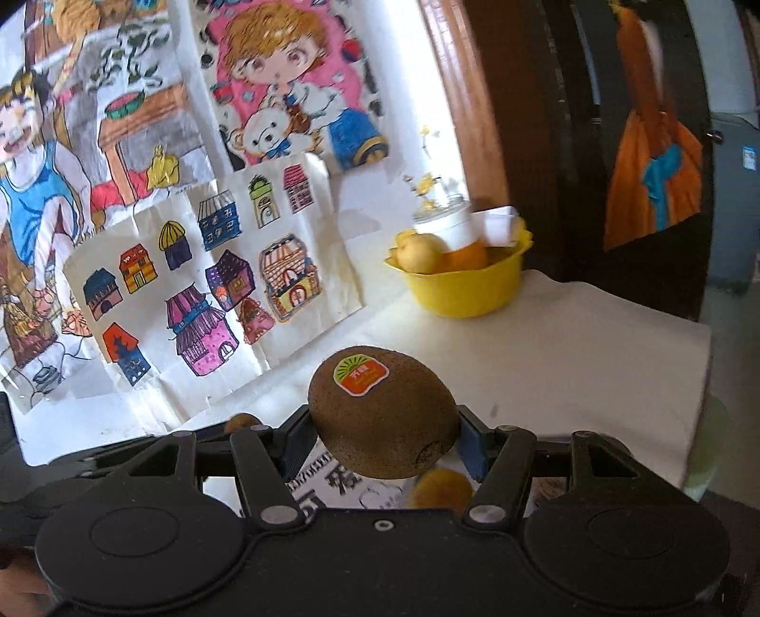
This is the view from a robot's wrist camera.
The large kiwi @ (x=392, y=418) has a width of 5.3cm.
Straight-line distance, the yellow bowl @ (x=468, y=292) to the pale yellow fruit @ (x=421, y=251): 8.2cm.
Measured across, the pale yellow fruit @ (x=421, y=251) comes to 5.9cm.
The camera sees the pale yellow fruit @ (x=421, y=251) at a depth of 43.0cm.
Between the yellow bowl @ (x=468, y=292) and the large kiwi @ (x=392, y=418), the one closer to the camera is the large kiwi.
